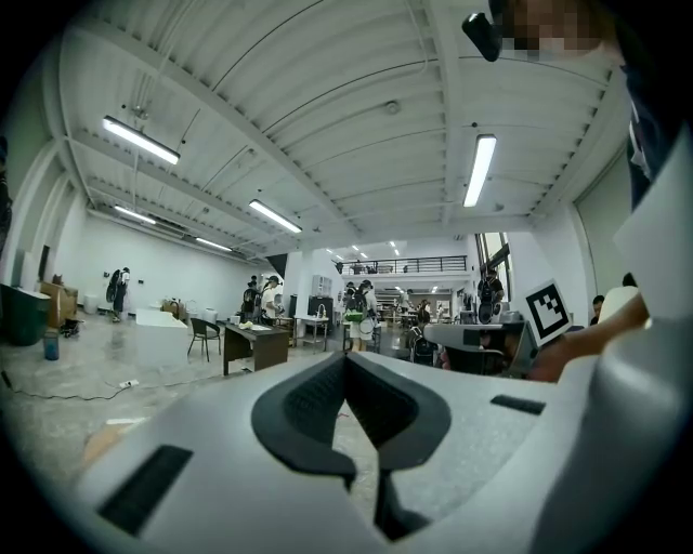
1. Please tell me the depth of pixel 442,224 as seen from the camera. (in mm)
2956 millimetres or so.
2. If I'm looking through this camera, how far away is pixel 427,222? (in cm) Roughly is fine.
About 317 centimetres from the camera.
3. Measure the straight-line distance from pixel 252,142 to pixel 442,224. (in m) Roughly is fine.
Around 3.41 metres, point to point.
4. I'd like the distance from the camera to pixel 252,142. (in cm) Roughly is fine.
Pixel 252,142 sits about 134 centimetres away.
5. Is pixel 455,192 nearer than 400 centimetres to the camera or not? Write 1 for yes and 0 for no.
1
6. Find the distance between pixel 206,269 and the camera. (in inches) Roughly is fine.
About 160 inches.
